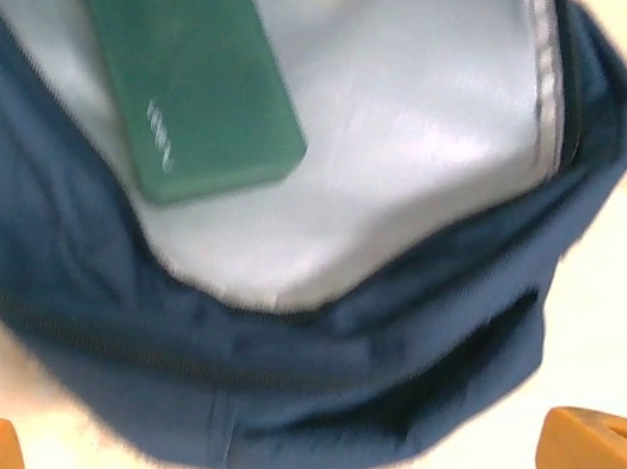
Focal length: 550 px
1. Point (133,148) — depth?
Estimated at 20.5cm.
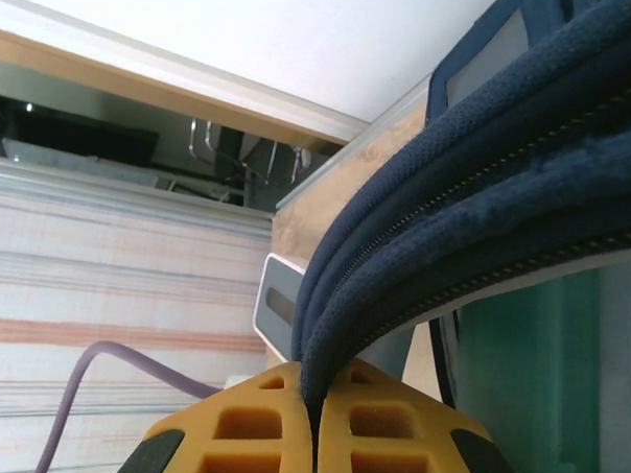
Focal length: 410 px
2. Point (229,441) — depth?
Estimated at 6.1cm.
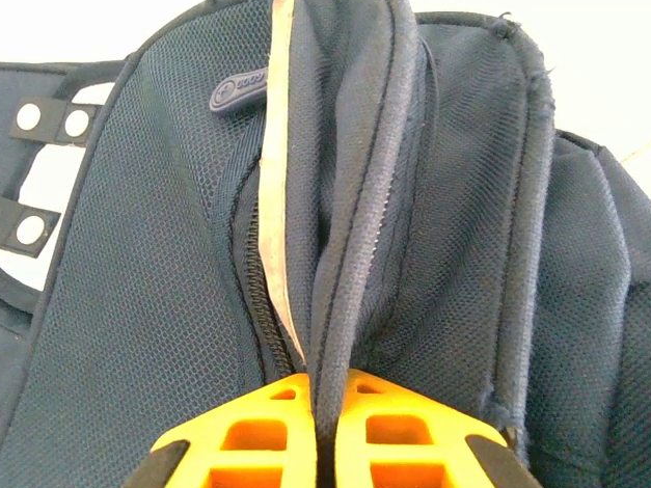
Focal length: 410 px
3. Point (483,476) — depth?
Estimated at 5.4cm.
